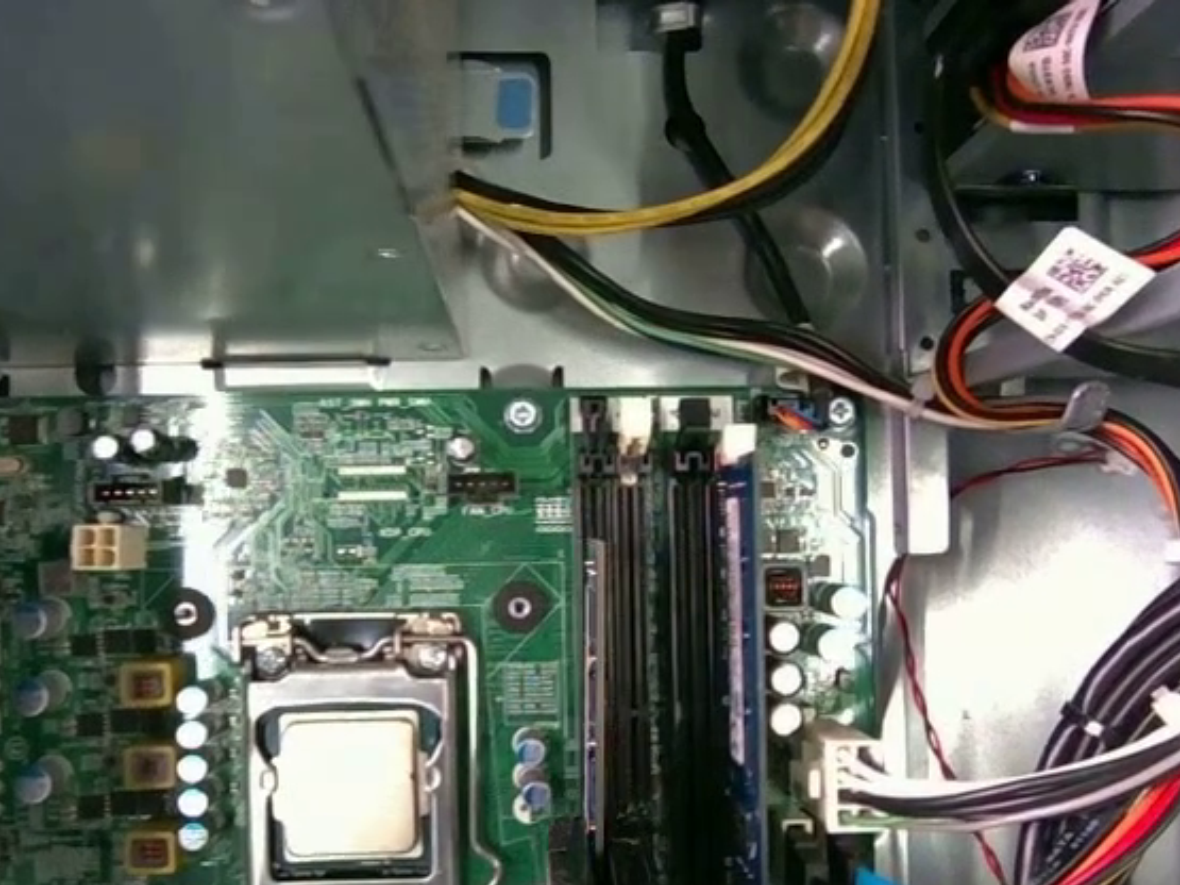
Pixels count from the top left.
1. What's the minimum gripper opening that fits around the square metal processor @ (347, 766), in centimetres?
3.1 centimetres
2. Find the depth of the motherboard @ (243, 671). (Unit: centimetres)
18.7 centimetres
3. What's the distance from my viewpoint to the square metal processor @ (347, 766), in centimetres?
18.4 centimetres
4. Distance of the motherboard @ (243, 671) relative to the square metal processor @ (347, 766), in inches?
1.2 inches
